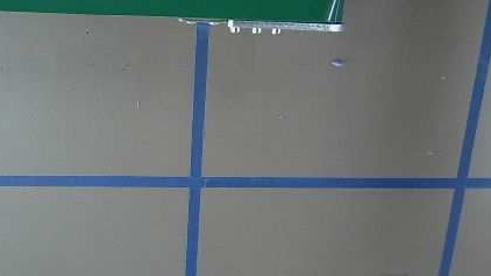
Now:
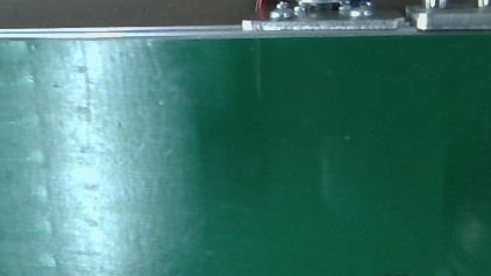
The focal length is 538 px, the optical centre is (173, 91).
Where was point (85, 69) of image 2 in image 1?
out of view
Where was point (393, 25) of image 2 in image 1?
out of view
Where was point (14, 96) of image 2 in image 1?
out of view
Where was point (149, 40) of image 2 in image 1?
out of view
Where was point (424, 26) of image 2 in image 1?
out of view
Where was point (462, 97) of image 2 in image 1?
out of view
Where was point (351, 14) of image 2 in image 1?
out of view
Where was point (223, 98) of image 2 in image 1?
out of view
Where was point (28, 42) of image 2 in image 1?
out of view
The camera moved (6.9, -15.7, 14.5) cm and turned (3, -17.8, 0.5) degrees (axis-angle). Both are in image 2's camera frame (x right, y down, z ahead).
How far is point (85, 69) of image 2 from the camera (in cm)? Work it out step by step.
Match in image 1: out of view, so can't triangulate
Estimated depth ≈ 19.0 cm
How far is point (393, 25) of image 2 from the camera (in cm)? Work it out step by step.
Match in image 1: out of view, so can't triangulate
Estimated depth ≈ 16.1 cm
